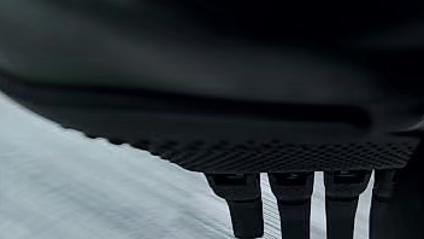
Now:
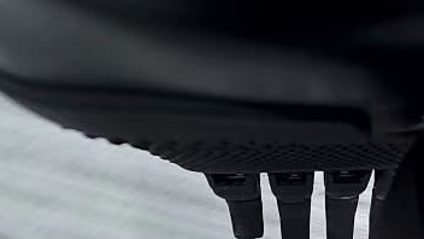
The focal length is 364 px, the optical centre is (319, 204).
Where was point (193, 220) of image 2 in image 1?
[102, 152]
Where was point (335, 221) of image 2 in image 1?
on the gripper
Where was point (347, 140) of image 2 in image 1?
on the gripper
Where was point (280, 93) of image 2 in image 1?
on the gripper
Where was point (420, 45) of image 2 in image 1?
on the gripper
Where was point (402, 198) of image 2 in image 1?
on the gripper
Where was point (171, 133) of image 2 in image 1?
on the gripper
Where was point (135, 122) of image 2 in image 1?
on the gripper
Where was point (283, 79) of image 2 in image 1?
on the gripper
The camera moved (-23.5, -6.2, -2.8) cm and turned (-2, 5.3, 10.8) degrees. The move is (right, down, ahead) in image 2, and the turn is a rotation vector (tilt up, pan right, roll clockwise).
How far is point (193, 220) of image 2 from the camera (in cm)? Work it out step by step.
In image 1: (102, 152)
Lens distortion: small
Without the rotation = (102, 152) rotated by (2, -5.3, -10.8) degrees = (45, 183)
Disparity in x = 45 - 193 = -148 px
Pixels from centre = 45 - 319 = -274 px
Depth = (focal length × move right - pixels from centre × move ahead) / disparity = (364 × (-23.5) - (-274) × (-2.8)) / (-148) = (-8554 - 767.2) / (-148) = -9321.2 / (-148) = 63.0 cm
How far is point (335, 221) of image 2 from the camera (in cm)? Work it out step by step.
In image 1: it moves with the camera, so can't triangulate
Depth by eye ≈ 16.8 cm
